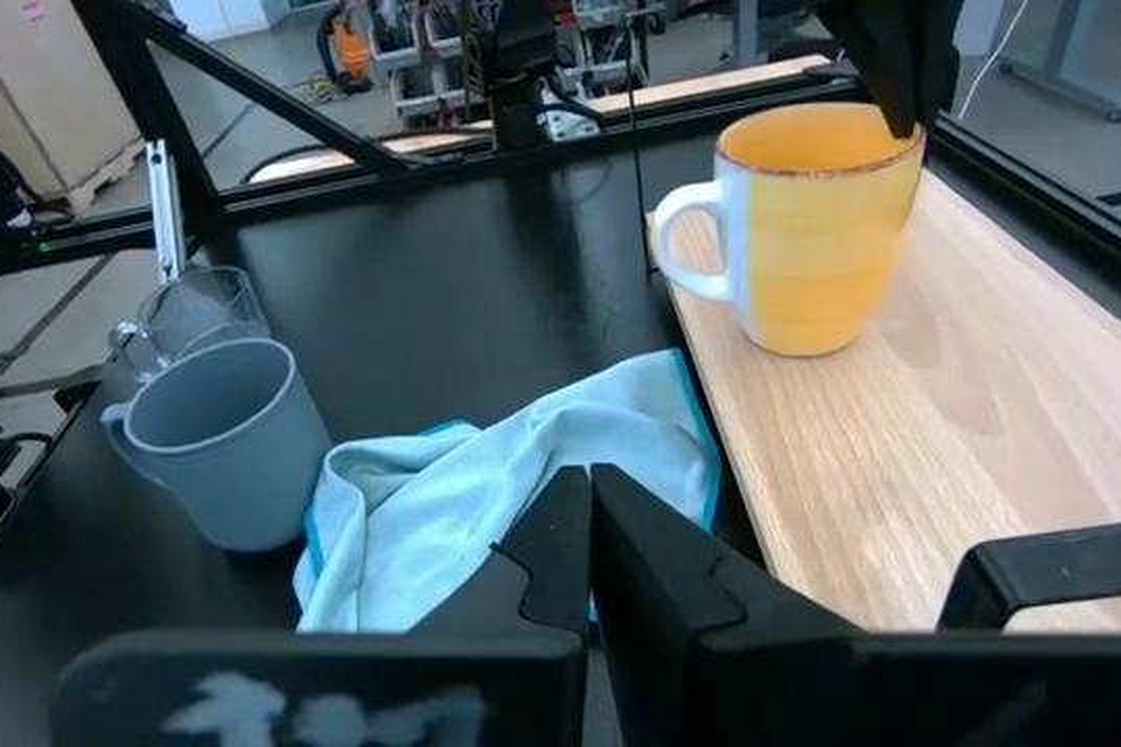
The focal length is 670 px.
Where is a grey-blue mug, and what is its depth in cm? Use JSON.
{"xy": [252, 478], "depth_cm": 31.7}
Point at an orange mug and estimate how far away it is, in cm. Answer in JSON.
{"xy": [804, 200], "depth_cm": 27.5}
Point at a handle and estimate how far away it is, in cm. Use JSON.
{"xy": [690, 194], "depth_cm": 33.2}
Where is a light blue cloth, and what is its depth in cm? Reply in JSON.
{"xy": [422, 496], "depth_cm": 34.6}
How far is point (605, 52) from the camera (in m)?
2.120
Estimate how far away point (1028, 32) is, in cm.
282.5
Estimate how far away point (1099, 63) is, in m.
2.679
